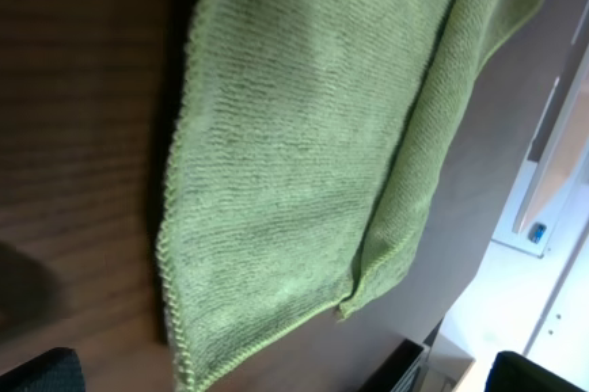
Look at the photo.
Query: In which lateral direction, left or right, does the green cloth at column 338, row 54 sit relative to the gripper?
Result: right
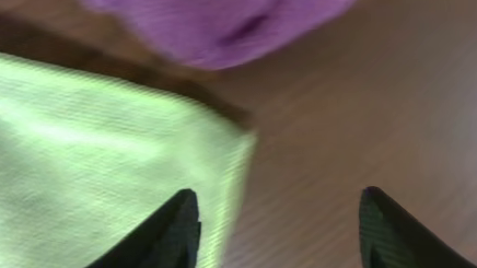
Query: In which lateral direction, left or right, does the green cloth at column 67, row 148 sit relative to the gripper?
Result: left
